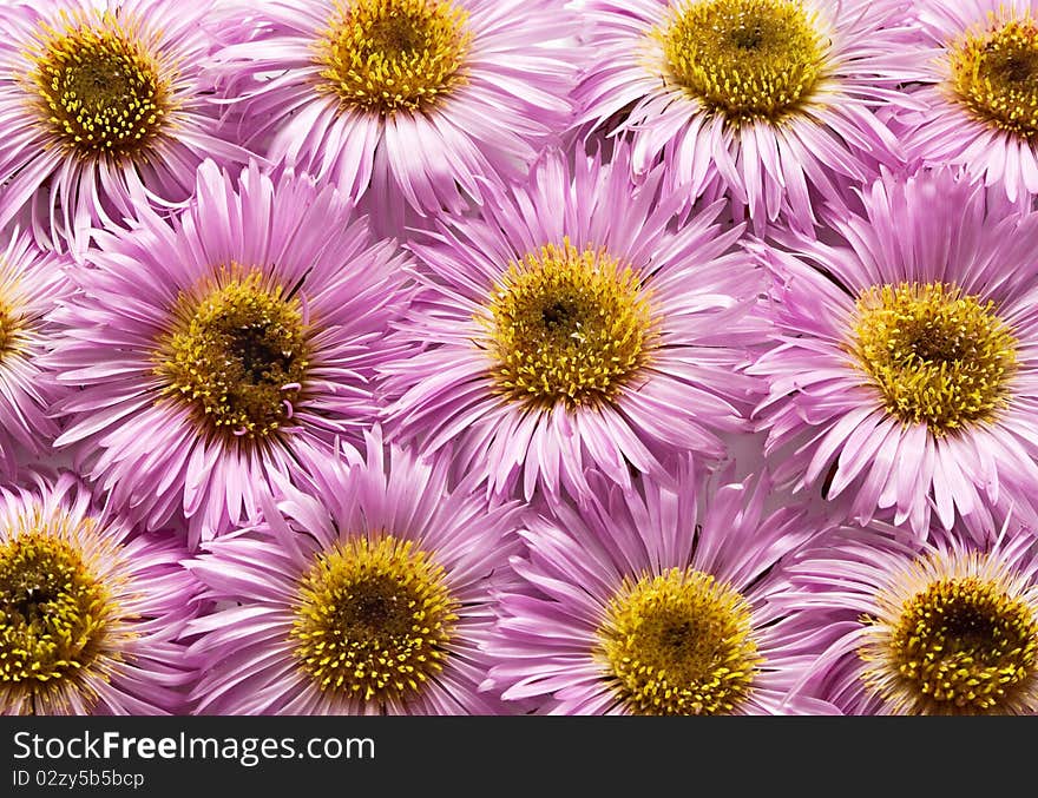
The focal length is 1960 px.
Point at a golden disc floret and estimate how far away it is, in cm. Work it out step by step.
Pixel: (236, 354)
Edge pixels: (231, 265), (242, 437)
Span in the image = √((242 - 231)² + (437 - 265)²) = 172 px
Real span ≈ 1.7 cm
Depth = focal length · real span / span in the image = 1960 · 1.7 / 172 = 19.4 cm
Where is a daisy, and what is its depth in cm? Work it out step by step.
Pixel: (223, 345)
Edge pixels: (99, 480), (350, 211)
Span in the image = √((350 - 99)² + (480 - 211)²) = 368 px
Real span ≈ 3.6 cm
Depth = focal length · real span / span in the image = 1960 · 3.6 / 368 = 19.2 cm
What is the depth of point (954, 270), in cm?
19.5
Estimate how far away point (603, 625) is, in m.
0.19
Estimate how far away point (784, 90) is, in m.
0.20
